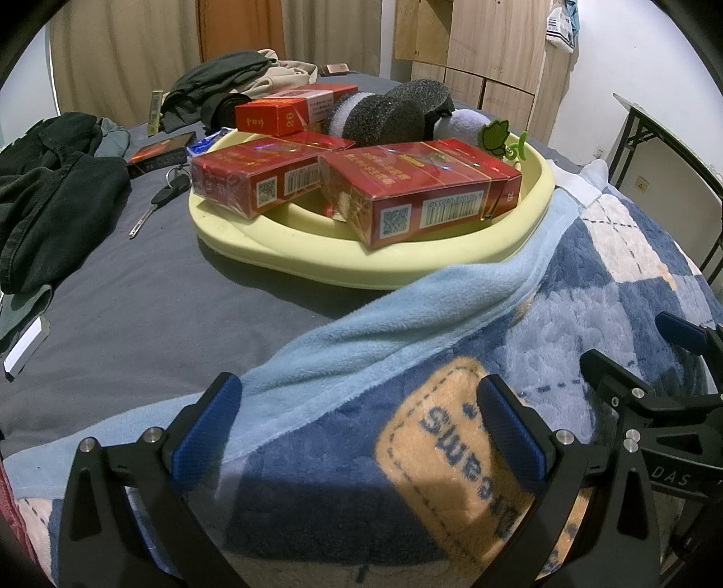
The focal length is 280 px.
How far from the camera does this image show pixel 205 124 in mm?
275

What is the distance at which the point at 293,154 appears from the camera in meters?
0.12

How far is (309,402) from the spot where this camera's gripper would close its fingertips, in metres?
0.04

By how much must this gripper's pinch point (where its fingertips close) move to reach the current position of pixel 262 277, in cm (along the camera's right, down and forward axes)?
(-5.0, -4.6, 0.9)

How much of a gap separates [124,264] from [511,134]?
1.152ft

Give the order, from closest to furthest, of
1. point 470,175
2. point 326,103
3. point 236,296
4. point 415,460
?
1. point 415,460
2. point 470,175
3. point 236,296
4. point 326,103

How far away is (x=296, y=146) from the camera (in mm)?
129

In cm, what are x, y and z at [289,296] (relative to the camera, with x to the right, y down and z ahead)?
(-3.3, -0.1, 13.3)

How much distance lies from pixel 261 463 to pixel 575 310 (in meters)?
0.17

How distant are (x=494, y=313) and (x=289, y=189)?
0.351ft

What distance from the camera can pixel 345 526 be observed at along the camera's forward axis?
7.0 centimetres

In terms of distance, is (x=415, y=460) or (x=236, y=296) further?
(x=236, y=296)

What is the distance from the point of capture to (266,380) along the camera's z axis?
0.10 meters

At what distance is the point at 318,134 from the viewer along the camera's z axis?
0.15 meters

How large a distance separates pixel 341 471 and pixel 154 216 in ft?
0.76

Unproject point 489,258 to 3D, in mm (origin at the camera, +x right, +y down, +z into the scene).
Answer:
(56, -18, 110)

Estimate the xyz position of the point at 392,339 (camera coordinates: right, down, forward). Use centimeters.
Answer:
(1.2, 1.5, 10.0)

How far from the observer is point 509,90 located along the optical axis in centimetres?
114.1

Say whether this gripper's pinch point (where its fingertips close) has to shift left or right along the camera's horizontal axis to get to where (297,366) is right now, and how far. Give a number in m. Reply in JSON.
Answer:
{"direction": "left", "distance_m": 0.021}

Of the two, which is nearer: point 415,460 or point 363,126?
point 415,460

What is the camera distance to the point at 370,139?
0.14m

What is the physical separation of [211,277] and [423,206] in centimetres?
11.7

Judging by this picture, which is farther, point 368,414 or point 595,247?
point 595,247

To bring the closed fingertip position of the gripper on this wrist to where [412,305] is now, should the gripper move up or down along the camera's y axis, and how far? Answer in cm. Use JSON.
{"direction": "up", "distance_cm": 3.3}

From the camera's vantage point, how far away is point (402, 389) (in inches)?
3.90

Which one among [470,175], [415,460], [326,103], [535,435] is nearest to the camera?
[535,435]

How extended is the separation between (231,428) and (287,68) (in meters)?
0.59
